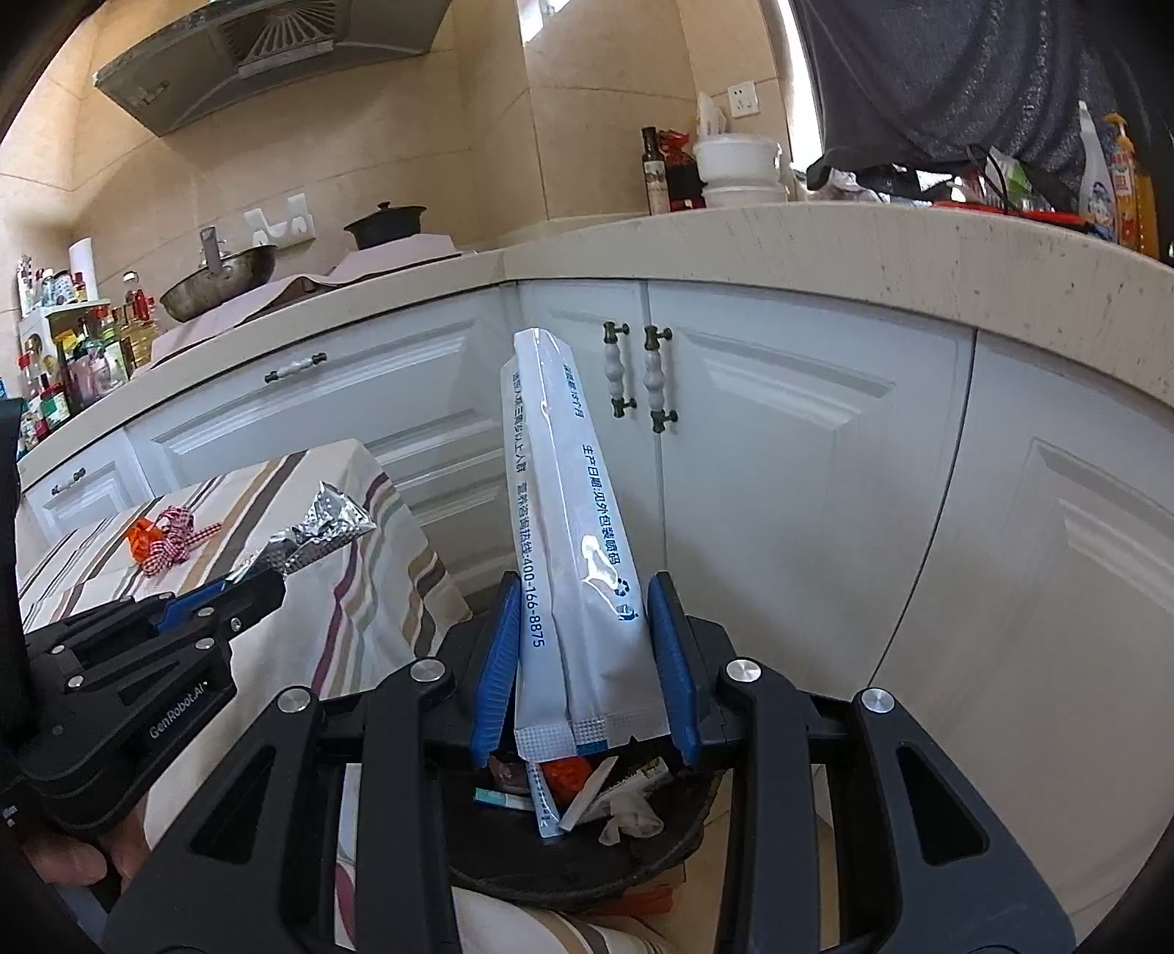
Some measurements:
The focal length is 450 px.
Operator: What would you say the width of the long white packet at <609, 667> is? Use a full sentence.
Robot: In reality, the long white packet at <609, 667> is 2.3 cm wide.
